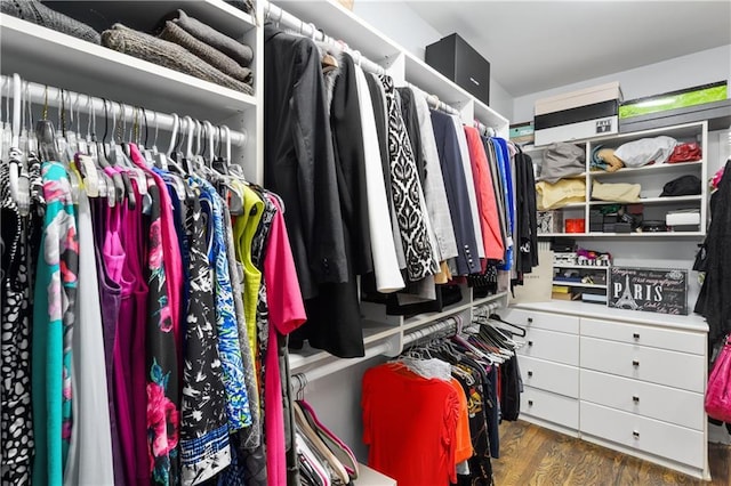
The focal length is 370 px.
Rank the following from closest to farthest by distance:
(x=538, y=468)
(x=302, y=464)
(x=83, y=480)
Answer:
1. (x=83, y=480)
2. (x=302, y=464)
3. (x=538, y=468)

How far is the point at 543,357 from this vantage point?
2.52 metres

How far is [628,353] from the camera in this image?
7.25ft

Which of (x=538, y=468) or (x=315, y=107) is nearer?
(x=315, y=107)

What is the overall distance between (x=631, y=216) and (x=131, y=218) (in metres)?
2.96

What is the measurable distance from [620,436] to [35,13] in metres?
3.08

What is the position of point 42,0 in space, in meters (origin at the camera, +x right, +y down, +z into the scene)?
(-0.73, -0.55, 0.83)

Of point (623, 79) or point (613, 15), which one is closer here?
point (613, 15)

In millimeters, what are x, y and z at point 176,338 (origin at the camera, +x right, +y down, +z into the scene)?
(-342, 173, 669)

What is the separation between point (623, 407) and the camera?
7.32 feet

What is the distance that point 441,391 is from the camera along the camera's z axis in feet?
4.32

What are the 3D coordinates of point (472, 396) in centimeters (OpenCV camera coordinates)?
(43, 61, 148)

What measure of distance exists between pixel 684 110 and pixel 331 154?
8.54ft

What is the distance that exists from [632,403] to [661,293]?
0.71m

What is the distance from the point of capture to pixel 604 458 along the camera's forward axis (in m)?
2.21

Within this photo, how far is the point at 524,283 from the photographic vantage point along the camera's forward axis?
2.71m

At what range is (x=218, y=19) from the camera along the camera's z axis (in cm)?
94

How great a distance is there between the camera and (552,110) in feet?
9.20

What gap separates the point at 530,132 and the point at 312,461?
112 inches

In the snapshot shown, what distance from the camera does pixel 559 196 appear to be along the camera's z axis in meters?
2.80

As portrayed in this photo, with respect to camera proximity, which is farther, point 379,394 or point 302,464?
point 379,394

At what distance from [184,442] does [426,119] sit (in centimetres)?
108

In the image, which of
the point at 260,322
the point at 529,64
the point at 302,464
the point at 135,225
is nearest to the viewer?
the point at 135,225
